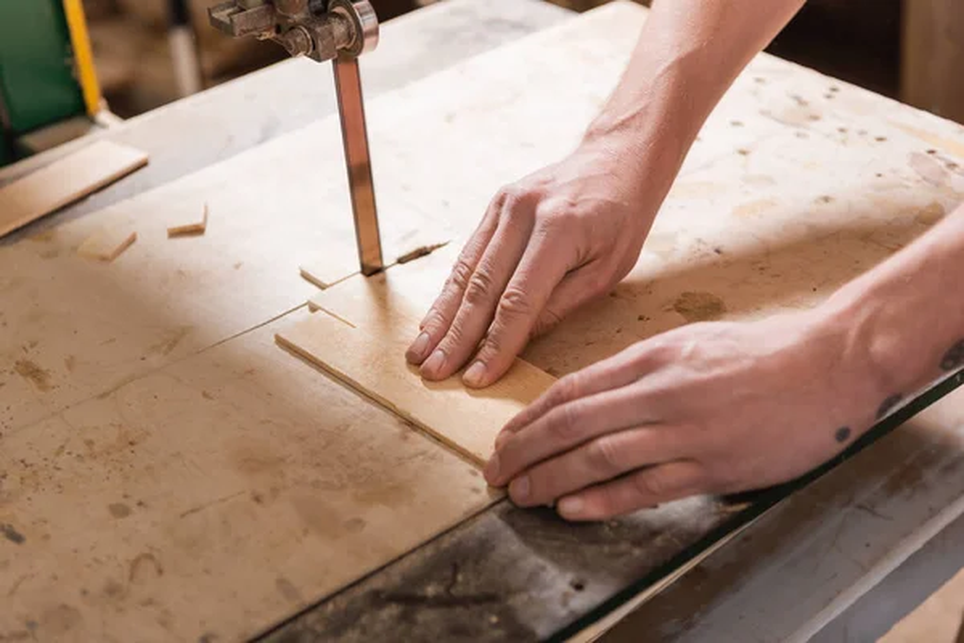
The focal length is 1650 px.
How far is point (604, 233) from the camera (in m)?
0.867
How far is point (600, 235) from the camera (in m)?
0.866
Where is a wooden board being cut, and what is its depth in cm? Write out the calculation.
Location: (381, 362)
Edges: (317, 298), (503, 423)
Apparent span = sqrt((503 - 317)^2 + (423 - 298)^2) = 224 px
True span ≈ 11.6 cm
Distance from the camera = focal length * true span / apparent span = 1650 * 11.6 / 224 = 85.4 cm
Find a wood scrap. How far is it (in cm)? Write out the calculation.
Location: (106, 243)
Edges: (77, 253), (135, 233)
Apparent span = sqrt((135 - 77)^2 + (253 - 233)^2) = 61 px
True span ≈ 3.5 cm
Distance from the camera = focal length * true span / apparent span = 1650 * 3.5 / 61 = 94.7 cm
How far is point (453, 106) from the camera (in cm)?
107.5
